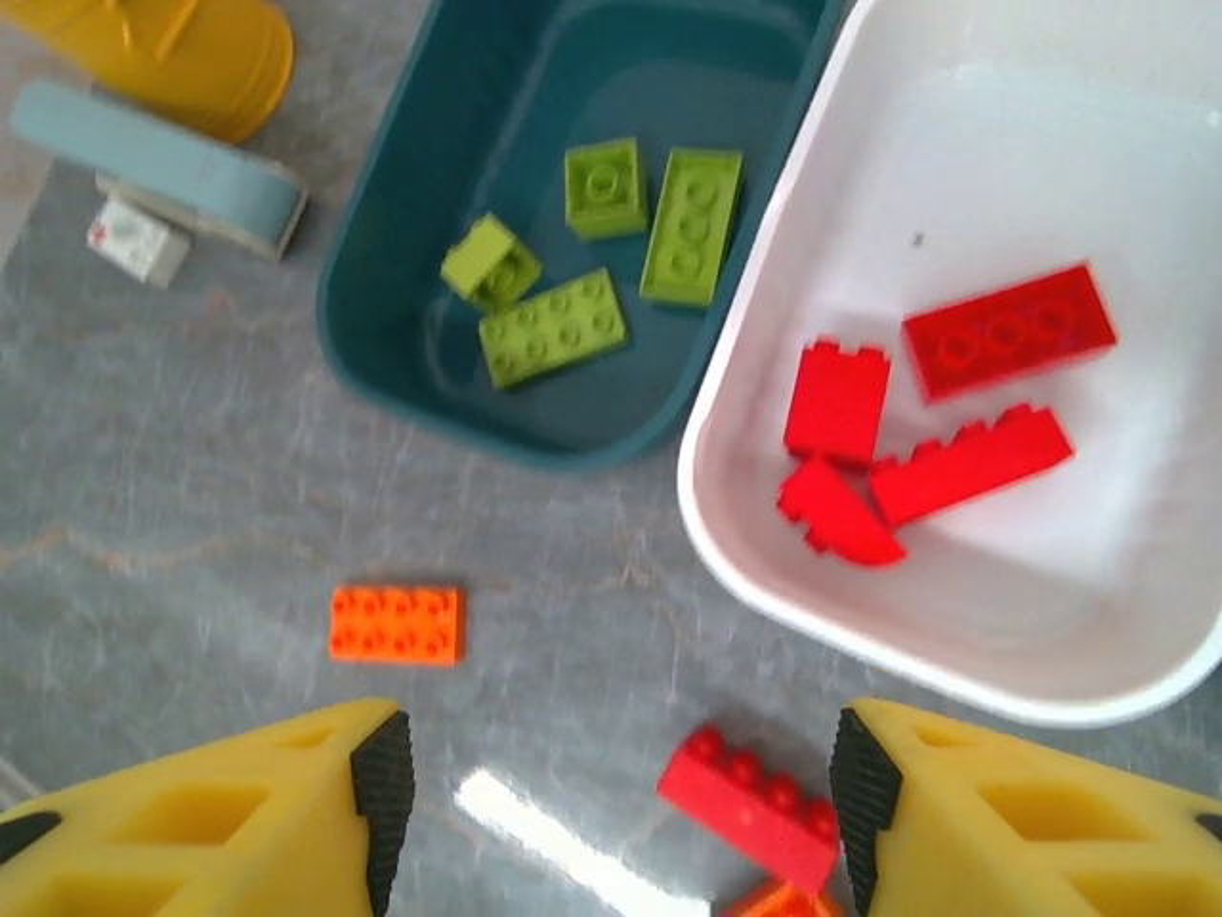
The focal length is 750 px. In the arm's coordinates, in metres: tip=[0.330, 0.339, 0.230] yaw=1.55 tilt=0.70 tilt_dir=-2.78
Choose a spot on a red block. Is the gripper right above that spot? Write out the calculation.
Red block: at (1041, 323)
Going straight down, the gripper lands at: (783, 639)
Offset right in the image ≈ 0.097 m
Offset up in the image ≈ 0.110 m
Image right, in the arm's axes = (cos(yaw), sin(yaw)) = (cos(1.55), sin(1.55)) = (0.021, 1.000)
Image up, in the arm's axes = (-sin(yaw), cos(yaw)) = (-1.000, 0.021)
Move = offset right · image right + offset up · image up = 0.097 · (0.021, 1.000) + 0.110 · (-1.000, 0.021) = (-0.108, 0.099) m
Goal = tip + move = (0.330, 0.339) + (-0.108, 0.099) = (0.222, 0.438) m
Length of the move = √((-0.108)² + 0.099²) = 0.147 m
Lined up (within 0.02 m)? 0.147 ≥ 0.02, so no
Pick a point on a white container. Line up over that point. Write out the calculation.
White container: at (986, 144)
Going straight down, the gripper lands at: (783, 639)
Offset right in the image ≈ 0.089 m
Offset up in the image ≈ 0.194 m
Image right, in the arm's axes = (cos(yaw), sin(yaw)) = (cos(1.55), sin(1.55)) = (0.021, 1.000)
Image up, in the arm's axes = (-sin(yaw), cos(yaw)) = (-1.000, 0.021)
Move = offset right · image right + offset up · image up = 0.089 · (0.021, 1.000) + 0.194 · (-1.000, 0.021) = (-0.192, 0.093) m
Goal = tip + move = (0.330, 0.339) + (-0.192, 0.093) = (0.138, 0.432) m
Length of the move = √((-0.192)² + 0.093²) = 0.213 m
Already lined up (within 0.02 m)? 0.213 ≥ 0.02, so no
